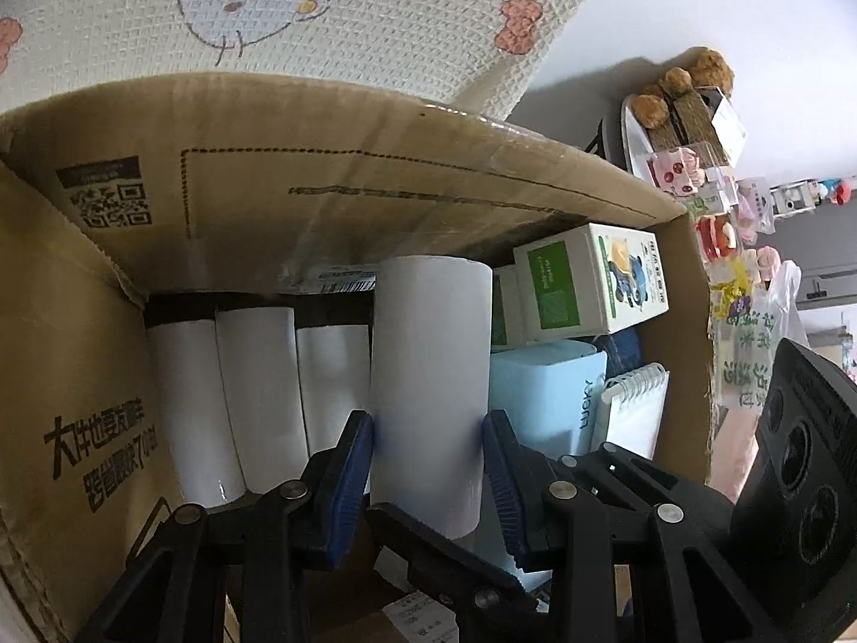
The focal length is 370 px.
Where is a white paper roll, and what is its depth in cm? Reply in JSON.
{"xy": [432, 384], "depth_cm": 11.0}
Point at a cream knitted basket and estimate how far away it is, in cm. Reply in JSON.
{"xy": [333, 19], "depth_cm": 18.8}
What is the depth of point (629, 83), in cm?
50.9
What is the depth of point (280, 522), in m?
0.067
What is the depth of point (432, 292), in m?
0.109
